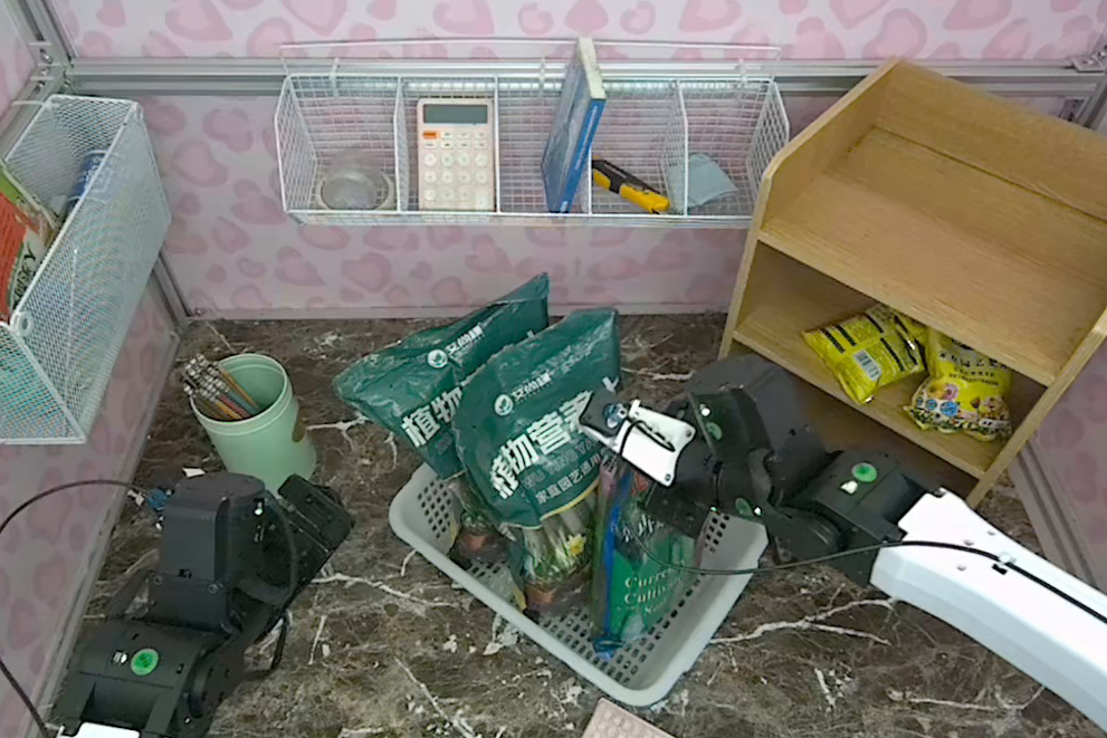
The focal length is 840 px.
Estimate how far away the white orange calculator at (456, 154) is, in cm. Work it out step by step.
True span ≈ 13.0 cm
Opposite edges: (456, 97), (456, 211)
Span in pixels = 211 − 97 = 114 px
Distance = focal length × true span / span in pixels = 840 × 13.0 / 114 = 95.8 cm
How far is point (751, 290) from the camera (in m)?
0.923
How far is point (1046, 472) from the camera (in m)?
1.108
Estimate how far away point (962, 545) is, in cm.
50.1
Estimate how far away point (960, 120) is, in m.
0.900
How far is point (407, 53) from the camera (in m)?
0.973
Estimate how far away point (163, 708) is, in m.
0.471
